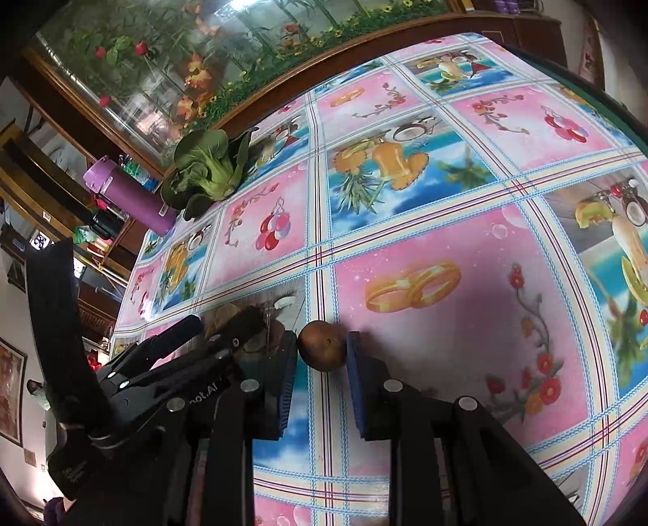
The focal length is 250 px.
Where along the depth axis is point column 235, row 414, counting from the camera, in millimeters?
~62 mm
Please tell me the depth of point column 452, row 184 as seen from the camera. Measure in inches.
~5.6 in
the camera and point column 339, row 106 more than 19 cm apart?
yes
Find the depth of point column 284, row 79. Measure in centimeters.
~81.4 cm
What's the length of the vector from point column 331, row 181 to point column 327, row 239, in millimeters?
~65 mm
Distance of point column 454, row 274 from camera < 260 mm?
yes
